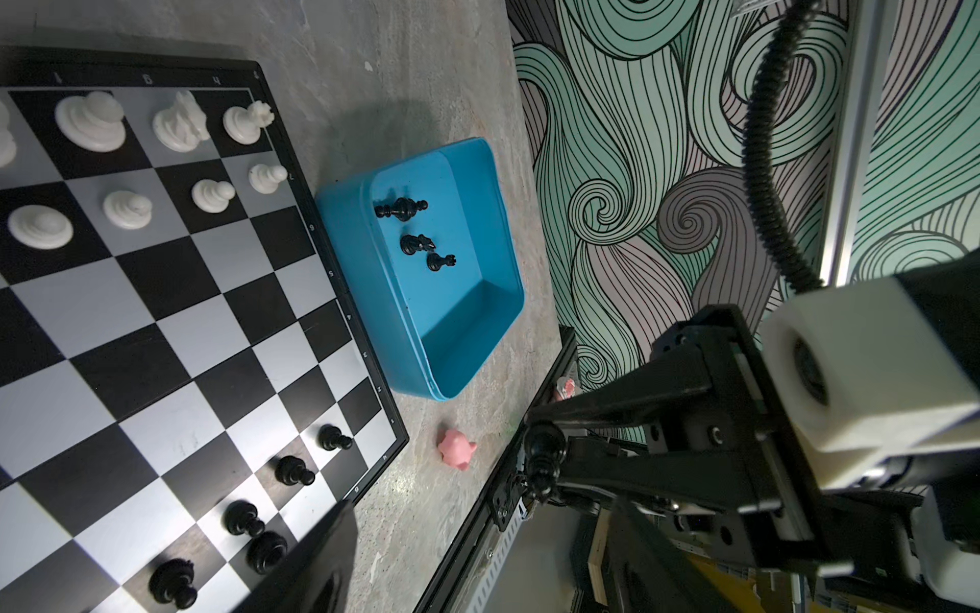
In a left-right mirrored copy of this photo, which side shows the board located at column 185, row 346, left or right?
A: left
B: right
B
Which way should the wrist camera pan, right or left, to push the board located at column 185, row 346 out of the image soonest?
A: right
B: left
A
